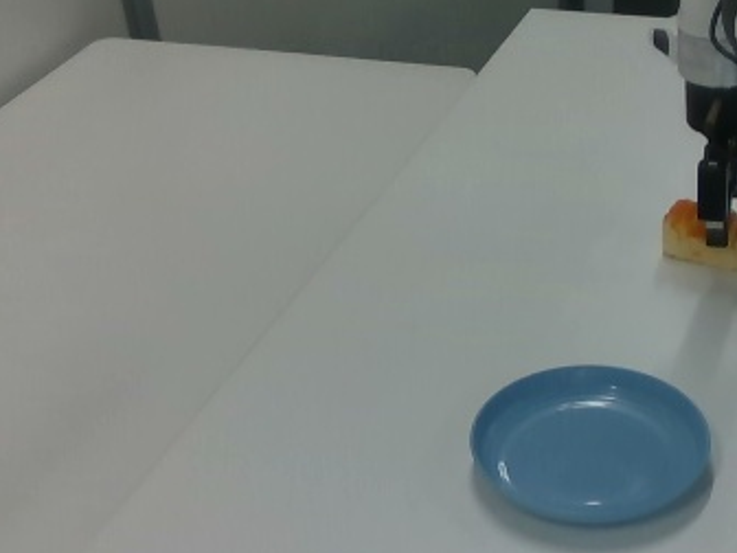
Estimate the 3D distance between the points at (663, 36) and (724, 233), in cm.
19.8
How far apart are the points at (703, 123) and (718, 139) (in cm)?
2.0
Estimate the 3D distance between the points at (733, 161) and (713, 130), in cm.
4.4
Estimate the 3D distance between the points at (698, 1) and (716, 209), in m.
0.198
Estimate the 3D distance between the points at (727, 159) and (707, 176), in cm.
3.1
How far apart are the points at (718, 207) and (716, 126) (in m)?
0.078
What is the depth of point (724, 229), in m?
1.300
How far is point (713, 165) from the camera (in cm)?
124.1
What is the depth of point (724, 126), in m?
1.244
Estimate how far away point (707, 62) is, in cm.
120.3
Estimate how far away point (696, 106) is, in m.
1.248
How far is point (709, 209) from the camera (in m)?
1.270
